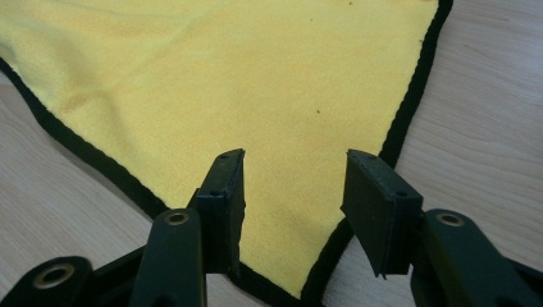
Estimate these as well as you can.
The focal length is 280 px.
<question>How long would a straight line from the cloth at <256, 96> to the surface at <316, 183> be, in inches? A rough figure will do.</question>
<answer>3 in</answer>
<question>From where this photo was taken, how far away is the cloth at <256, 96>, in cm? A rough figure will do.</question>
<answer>19 cm</answer>
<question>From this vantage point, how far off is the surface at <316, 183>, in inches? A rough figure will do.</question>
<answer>6 in</answer>
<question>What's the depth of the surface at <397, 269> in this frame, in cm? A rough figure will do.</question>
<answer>7 cm</answer>
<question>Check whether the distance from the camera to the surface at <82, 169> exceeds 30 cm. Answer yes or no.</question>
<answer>no</answer>
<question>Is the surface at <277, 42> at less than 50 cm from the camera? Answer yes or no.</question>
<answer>yes</answer>
